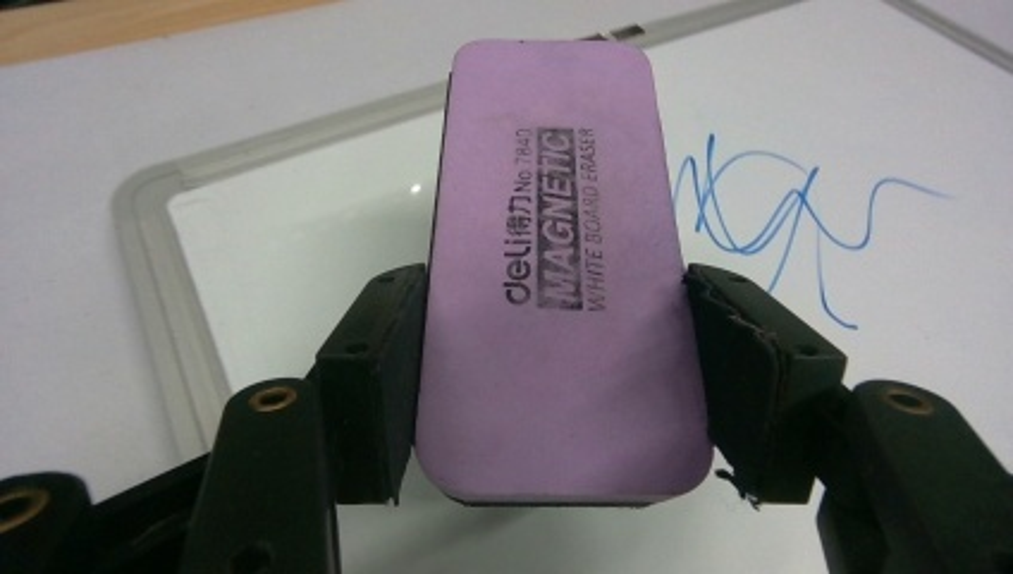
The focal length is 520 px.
1. To set a cup at the far right of the pair in the image, next to which object should it go, the scribble near (796, 209) or the purple eraser near (565, 412)?
Options: the scribble | the purple eraser
the scribble
2. If depth is the z coordinate along the optical axis, pointing away from the lens, is the depth of the purple eraser near (565, 412) higher than that of the scribble near (796, 209)?
Options: no | yes
no
3. Assuming grippers parked at each side edge of the image and the closer one picks things up, will the left gripper pick up the scribble near (796, 209)?
Options: yes | no
no
